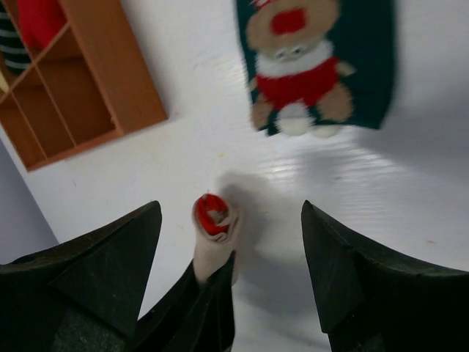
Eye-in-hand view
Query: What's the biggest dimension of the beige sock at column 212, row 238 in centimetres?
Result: 6 centimeters
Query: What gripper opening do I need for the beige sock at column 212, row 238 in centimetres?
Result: 3 centimeters
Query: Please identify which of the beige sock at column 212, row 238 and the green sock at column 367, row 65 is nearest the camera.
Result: The green sock
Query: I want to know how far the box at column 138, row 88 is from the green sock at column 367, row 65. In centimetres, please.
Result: 18 centimeters
